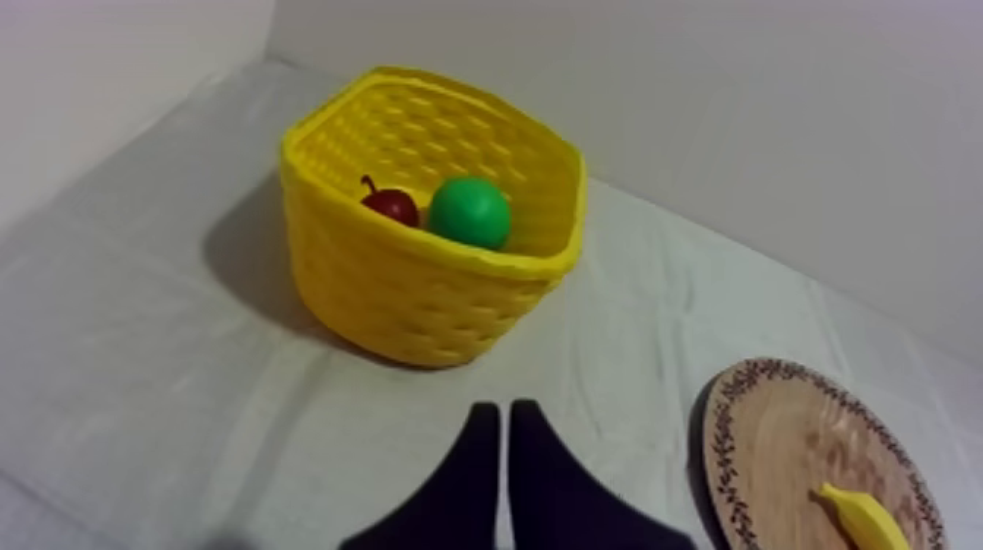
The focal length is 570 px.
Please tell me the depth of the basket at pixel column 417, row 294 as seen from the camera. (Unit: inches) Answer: Its depth is about 13.0in.
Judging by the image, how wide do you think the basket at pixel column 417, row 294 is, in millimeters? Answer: It's about 178mm across.
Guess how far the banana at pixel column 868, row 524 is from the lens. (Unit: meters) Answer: Somewhere near 0.351m.
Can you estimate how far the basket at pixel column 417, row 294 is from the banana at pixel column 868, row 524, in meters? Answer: Straight line: 0.397m.
